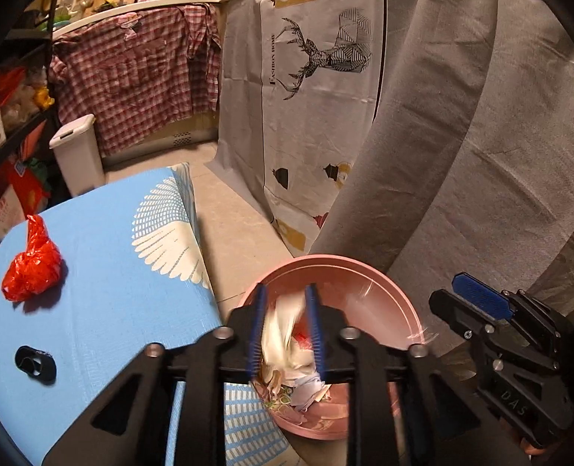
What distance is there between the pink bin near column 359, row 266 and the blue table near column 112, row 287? 33.4cm
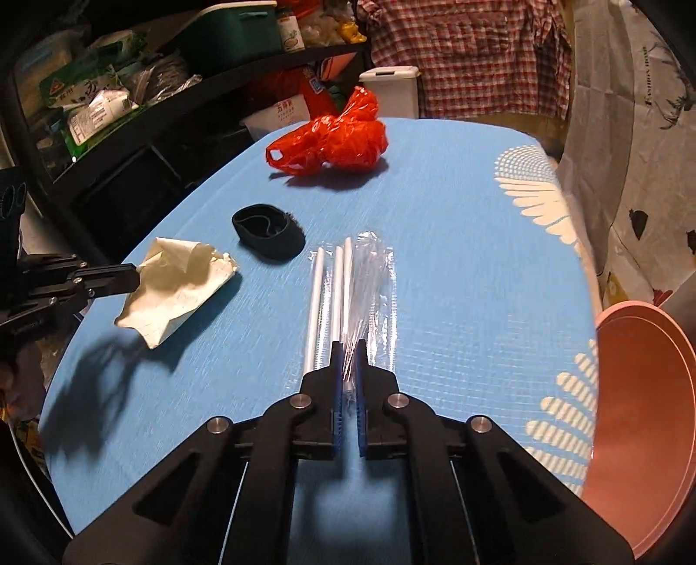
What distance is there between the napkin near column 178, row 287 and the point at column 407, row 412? 16.5cm
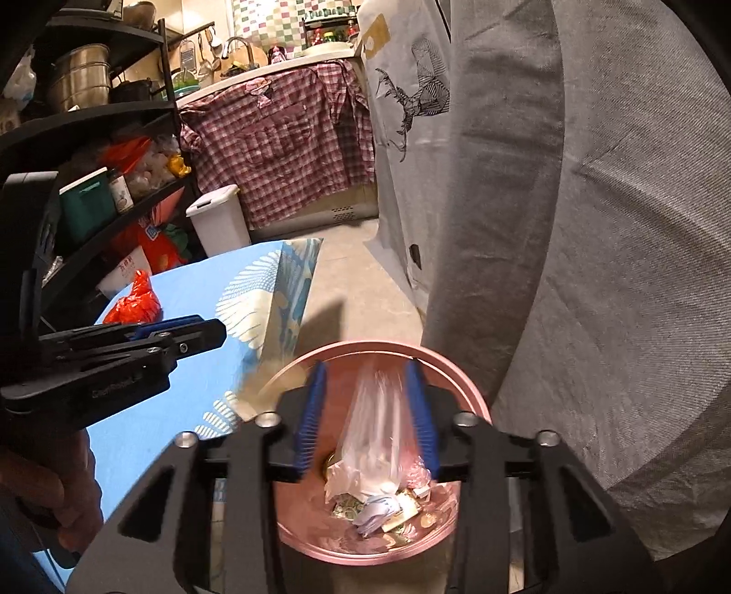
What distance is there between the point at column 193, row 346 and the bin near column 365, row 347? 22.2cm
